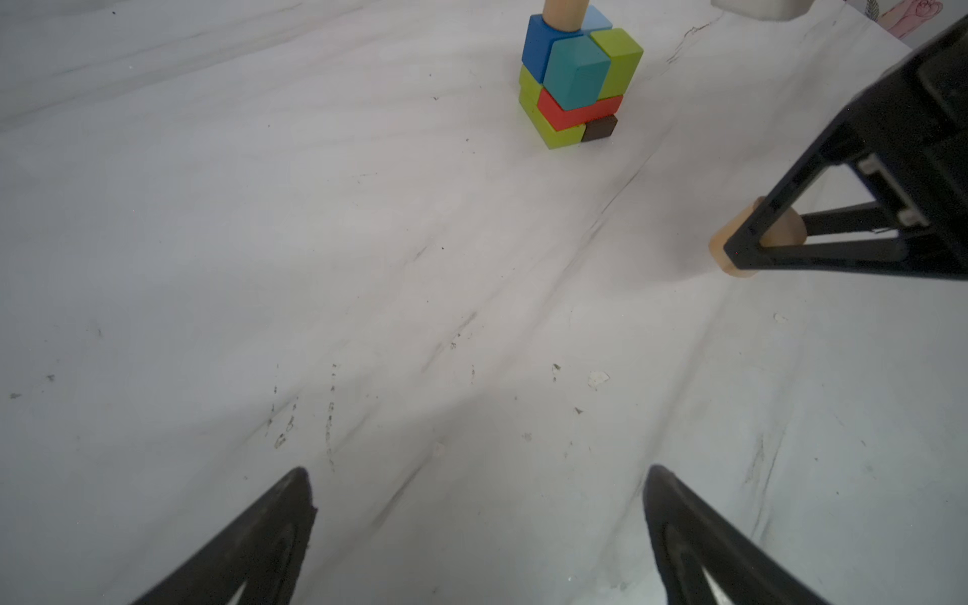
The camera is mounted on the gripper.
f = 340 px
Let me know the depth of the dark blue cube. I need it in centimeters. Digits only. 24.3
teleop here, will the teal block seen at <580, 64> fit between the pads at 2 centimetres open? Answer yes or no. No
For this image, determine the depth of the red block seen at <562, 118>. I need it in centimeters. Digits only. 25.4
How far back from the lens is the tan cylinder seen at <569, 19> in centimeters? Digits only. 23.4
